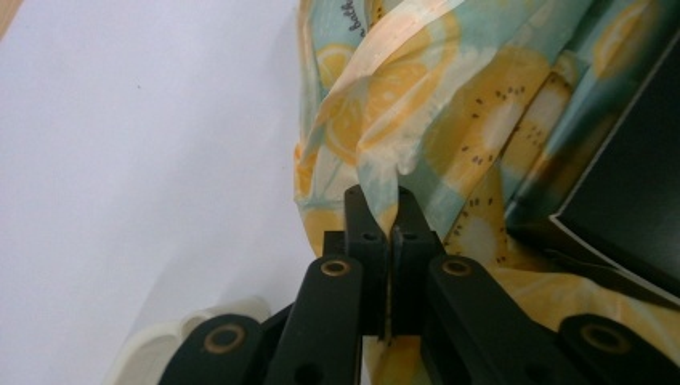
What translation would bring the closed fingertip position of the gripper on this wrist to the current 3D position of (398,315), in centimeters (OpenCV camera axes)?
(0.4, 2.1, -3.3)

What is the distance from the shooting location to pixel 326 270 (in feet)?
0.238

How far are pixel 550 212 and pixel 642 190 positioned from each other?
1.8 cm

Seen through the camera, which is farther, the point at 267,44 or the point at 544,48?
the point at 267,44

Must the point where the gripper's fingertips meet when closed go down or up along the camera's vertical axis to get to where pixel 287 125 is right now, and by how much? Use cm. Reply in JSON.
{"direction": "up", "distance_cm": 3.8}

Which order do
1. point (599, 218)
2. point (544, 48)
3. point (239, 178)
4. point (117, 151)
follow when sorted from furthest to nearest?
point (117, 151)
point (239, 178)
point (544, 48)
point (599, 218)

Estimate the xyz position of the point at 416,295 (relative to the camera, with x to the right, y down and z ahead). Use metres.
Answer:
(0.017, 0.024, 0.080)

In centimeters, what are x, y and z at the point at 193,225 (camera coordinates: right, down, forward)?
(-7.0, 1.6, 16.5)

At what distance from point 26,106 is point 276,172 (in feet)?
0.558

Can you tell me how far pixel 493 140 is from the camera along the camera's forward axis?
10.9 cm

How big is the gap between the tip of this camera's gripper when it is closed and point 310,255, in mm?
46

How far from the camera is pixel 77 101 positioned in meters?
0.195

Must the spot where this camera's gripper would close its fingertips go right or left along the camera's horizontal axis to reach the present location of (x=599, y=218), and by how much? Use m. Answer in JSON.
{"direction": "right", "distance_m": 0.049}

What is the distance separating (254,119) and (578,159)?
5.09 inches

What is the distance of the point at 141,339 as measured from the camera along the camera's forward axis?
0.122 metres

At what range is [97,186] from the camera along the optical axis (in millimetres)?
184

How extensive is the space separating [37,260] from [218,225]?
0.113 metres

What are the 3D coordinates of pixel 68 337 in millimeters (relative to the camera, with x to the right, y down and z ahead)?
(-139, 74, 176)

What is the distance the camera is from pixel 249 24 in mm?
172

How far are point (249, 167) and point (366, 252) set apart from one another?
99 mm

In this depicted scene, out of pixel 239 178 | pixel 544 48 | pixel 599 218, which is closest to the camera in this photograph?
pixel 599 218

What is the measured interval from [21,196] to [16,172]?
0.016 metres

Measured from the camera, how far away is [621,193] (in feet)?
0.256

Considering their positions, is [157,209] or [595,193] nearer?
[595,193]

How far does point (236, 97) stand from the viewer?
6.62 inches

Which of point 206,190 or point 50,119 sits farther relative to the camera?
point 50,119

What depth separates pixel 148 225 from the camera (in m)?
0.172
